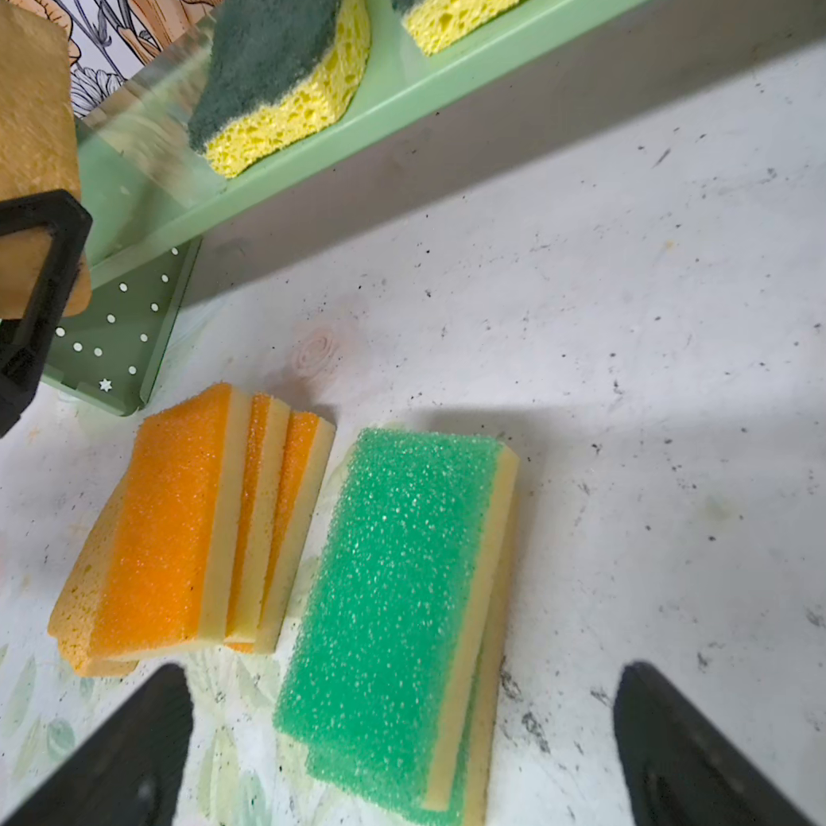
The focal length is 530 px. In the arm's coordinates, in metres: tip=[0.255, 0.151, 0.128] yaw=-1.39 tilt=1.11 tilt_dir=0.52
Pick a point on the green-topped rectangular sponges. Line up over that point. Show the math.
Green-topped rectangular sponges: pixel (389, 593)
Where the gripper would land: (594, 709)
Gap right in the picture ≈ -0.056 m
Gap up in the picture ≈ 0.035 m
Picture right, in the arm's axes = (cos(yaw), sin(yaw)) = (cos(-1.39), sin(-1.39)) = (0.180, -0.984)
Picture up, in the arm's axes = (-sin(yaw), cos(yaw)) = (0.984, 0.180)
Move = gap right × picture right + gap up × picture up = -0.056 × (0.180, -0.984) + 0.035 × (0.984, 0.180) = (0.024, 0.061) m
Goal = tip + move = (0.255, 0.151) + (0.024, 0.061) = (0.279, 0.212) m
Length of the move = √(0.024² + 0.061²) = 0.066 m
Lined up before the move (within 0.02 m)? 0.066 ≥ 0.02, so no
